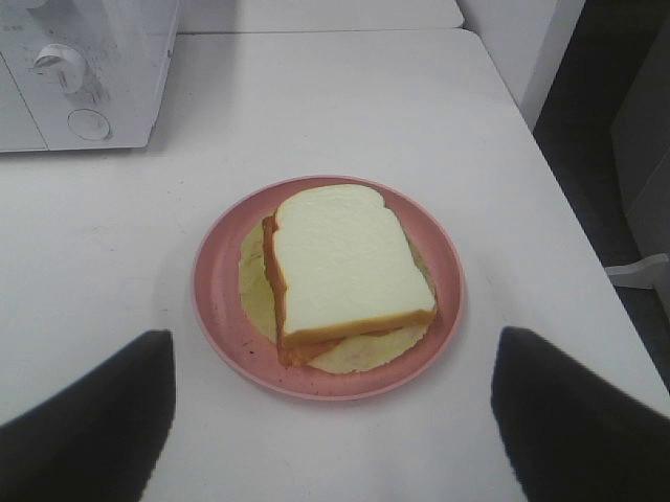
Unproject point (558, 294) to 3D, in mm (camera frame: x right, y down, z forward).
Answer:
(180, 51, 425)

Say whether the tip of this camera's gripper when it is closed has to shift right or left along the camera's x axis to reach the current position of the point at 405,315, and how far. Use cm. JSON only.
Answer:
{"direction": "right", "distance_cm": 4.7}

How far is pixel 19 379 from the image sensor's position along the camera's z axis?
1.213ft

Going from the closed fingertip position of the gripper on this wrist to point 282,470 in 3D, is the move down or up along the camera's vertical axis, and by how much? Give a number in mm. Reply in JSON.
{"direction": "down", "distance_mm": 120}

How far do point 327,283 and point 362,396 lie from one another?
7.8 centimetres

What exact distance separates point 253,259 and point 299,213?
0.052m

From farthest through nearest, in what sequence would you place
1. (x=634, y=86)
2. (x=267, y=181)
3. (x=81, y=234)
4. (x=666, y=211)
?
(x=634, y=86) > (x=666, y=211) > (x=267, y=181) > (x=81, y=234)

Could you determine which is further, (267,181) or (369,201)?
(267,181)

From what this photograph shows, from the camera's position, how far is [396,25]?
0.703 meters

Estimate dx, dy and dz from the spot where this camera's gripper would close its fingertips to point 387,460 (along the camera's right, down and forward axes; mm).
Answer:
(33, 116, 216)

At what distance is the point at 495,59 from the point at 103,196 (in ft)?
1.560

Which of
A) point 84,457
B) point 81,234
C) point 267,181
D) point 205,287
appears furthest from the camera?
point 267,181

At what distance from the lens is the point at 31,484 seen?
2.52 inches

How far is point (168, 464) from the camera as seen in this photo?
334mm

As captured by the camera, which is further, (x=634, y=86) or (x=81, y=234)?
(x=634, y=86)

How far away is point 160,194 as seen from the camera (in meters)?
0.491

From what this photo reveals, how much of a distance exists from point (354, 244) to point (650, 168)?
1.313 meters

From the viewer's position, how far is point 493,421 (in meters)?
0.354

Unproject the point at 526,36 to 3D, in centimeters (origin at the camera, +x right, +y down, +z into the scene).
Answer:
(20.4, -20.9, 56.5)

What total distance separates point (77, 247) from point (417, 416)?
1.016 feet

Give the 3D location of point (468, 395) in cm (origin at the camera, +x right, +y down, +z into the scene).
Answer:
(9.3, 11.5, 36.6)

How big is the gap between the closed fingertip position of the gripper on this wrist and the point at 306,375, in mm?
254

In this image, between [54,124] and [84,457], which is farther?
[54,124]

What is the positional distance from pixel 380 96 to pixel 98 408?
554 mm

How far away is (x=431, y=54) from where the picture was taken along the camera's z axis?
2.166 ft

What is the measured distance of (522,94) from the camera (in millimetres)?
578

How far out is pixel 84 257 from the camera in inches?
17.34
